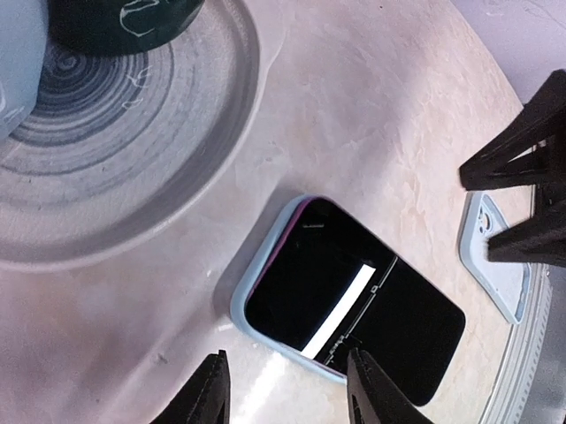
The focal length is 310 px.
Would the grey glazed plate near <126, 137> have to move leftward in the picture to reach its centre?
no
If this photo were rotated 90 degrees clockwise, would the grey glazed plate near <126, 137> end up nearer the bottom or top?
top
